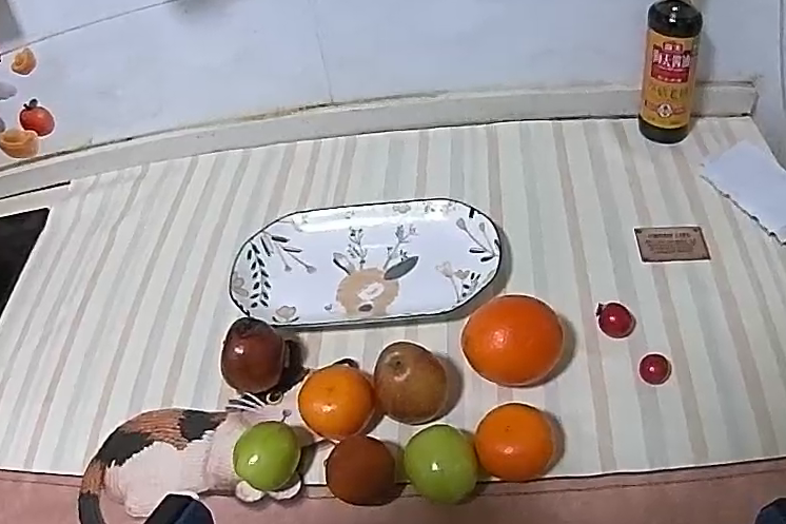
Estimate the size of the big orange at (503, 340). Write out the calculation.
Real span: about 8.7 cm
Opposite edges: (460, 340), (563, 340)
Span in the image = 563 - 460 = 103 px
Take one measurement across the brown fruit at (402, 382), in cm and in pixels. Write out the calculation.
Real span: about 6.2 cm
Opposite edges: (374, 382), (450, 382)
Span in the image = 450 - 374 = 76 px
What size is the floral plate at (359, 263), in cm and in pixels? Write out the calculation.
Real span: about 28.1 cm
Opposite edges: (231, 275), (500, 251)
Span in the image = sqrt((500 - 231)^2 + (275 - 251)^2) = 270 px
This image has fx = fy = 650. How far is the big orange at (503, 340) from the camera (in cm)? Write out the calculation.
Depth = focal length * real span / span in the image = 650 * 8.7 / 103 = 54.9 cm
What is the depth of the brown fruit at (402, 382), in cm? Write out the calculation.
Depth = focal length * real span / span in the image = 650 * 6.2 / 76 = 53.0 cm
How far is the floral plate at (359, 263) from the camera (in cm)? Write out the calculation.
Depth = focal length * real span / span in the image = 650 * 28.1 / 270 = 67.6 cm
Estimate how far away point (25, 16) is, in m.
0.621
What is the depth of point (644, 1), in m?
0.692
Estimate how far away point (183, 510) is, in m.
0.100
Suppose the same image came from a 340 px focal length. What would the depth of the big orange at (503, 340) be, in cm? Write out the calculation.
Depth = focal length * real span / span in the image = 340 * 8.7 / 103 = 28.7 cm
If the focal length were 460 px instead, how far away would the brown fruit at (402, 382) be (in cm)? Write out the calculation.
Depth = focal length * real span / span in the image = 460 * 6.2 / 76 = 37.5 cm
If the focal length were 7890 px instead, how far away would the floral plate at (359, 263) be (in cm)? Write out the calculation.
Depth = focal length * real span / span in the image = 7890 * 28.1 / 270 = 821.1 cm
